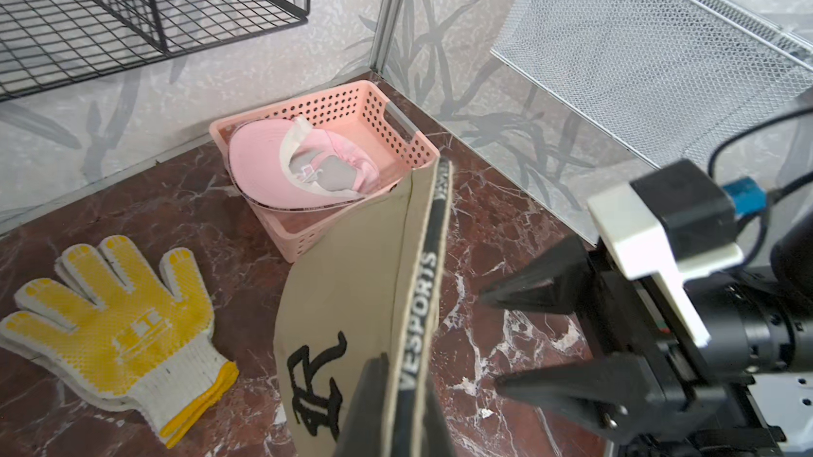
Between the pink basket and the yellow work glove, which is further from where the shot was taken? -> pink basket
I'd like the real length of the yellow work glove, please. I need it in centimetres. -> 22.7
